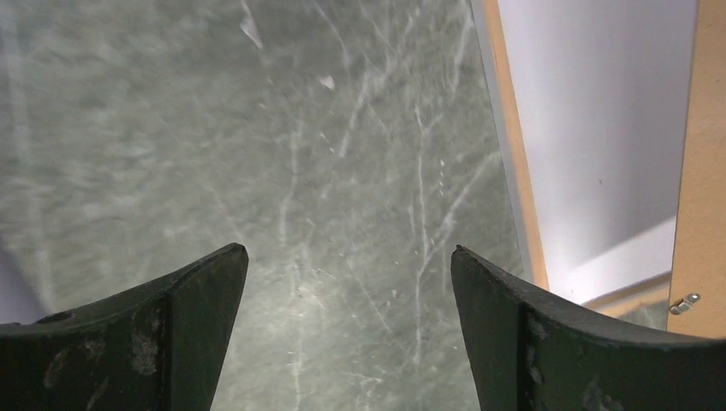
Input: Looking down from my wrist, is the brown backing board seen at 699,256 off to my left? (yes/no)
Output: No
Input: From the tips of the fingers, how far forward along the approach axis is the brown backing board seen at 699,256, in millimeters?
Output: 54mm
